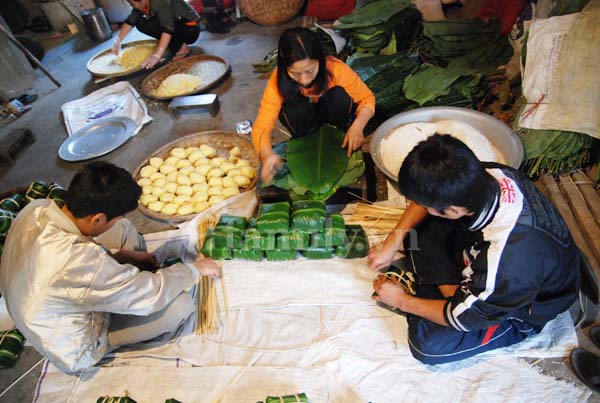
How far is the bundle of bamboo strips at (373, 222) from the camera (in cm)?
220.5
